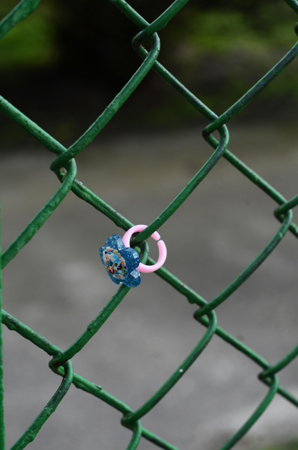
the glittery blue plastic seen at (120,262) measured length (cm) = 1.9
sensor-to-toy ring seen at (159,245) distance (cm) = 23.8
distance between the glittery blue plastic seen at (120,262) and the toy ring seen at (159,245) (cm) = 2.6
the toy ring seen at (159,245) real width (cm) = 1.7
